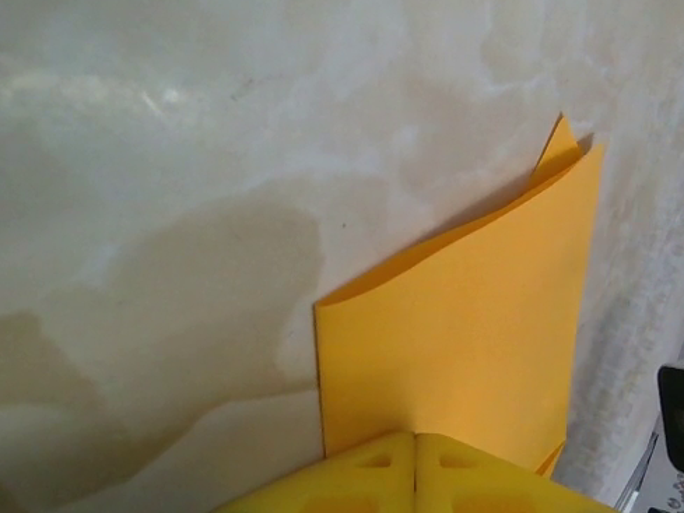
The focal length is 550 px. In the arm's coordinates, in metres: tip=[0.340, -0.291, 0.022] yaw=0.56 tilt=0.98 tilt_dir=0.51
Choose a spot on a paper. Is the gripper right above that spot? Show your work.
Paper: pixel (462, 326)
Spot straight below the gripper: (386, 445)
Gap right in the picture ≈ 0.019 m
Gap up in the picture ≈ 0.017 m
Picture right, in the arm's axes = (cos(yaw), sin(yaw)) = (cos(0.56), sin(0.56)) = (0.847, 0.531)
Picture up, in the arm's axes = (-sin(yaw), cos(yaw)) = (-0.531, 0.847)
Move = gap right × picture right + gap up × picture up = 0.019 × (0.847, 0.531) + 0.017 × (-0.531, 0.847) = (0.007, 0.024) m
Goal = tip + move = (0.340, -0.291) + (0.007, 0.024) = (0.347, -0.267) m
Distance to move = √(0.007² + 0.024²) = 0.025 m
Lined up (within 0.02 m)? 0.025 ≥ 0.02, so no
